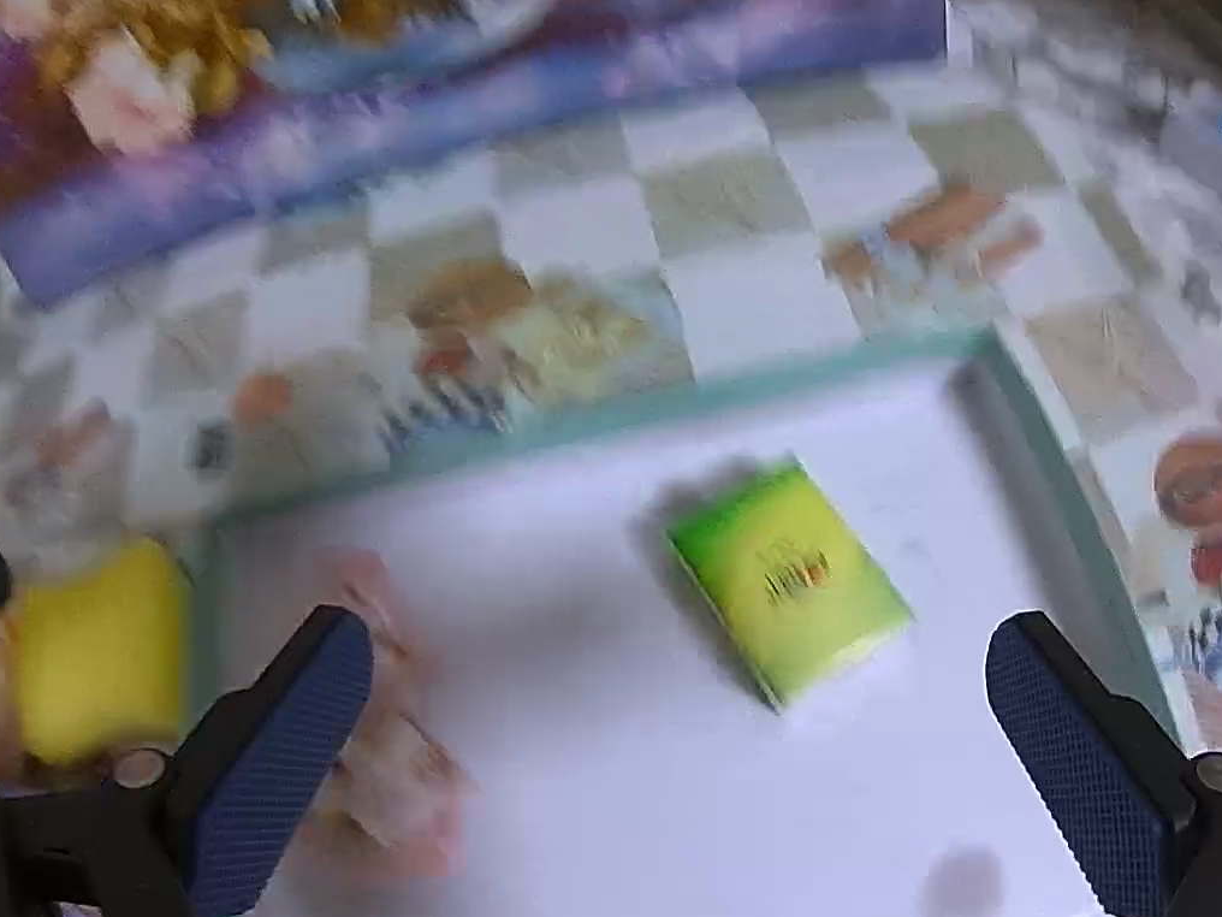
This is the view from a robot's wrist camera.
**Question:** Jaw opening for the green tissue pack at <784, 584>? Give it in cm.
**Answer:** 4.7 cm

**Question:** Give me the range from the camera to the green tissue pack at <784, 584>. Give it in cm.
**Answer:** 20.2 cm

